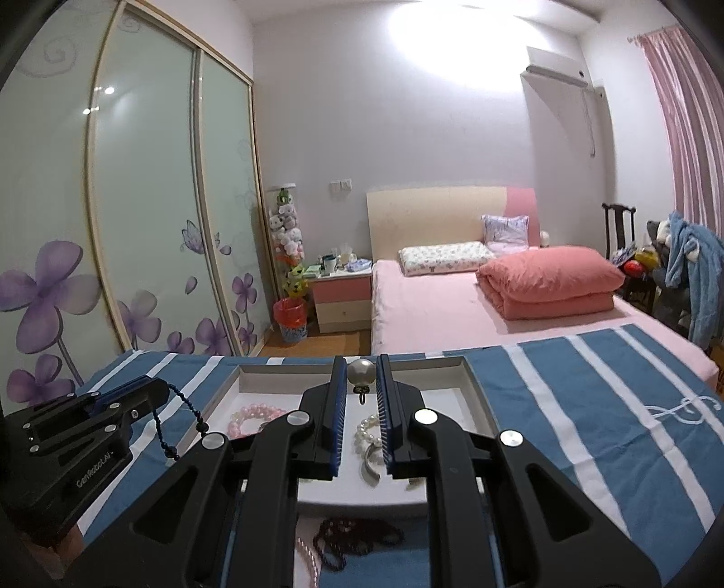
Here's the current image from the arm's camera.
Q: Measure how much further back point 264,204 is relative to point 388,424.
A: About 209.0 cm
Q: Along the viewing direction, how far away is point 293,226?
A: About 208.2 cm
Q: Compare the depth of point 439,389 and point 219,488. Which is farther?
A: Point 439,389
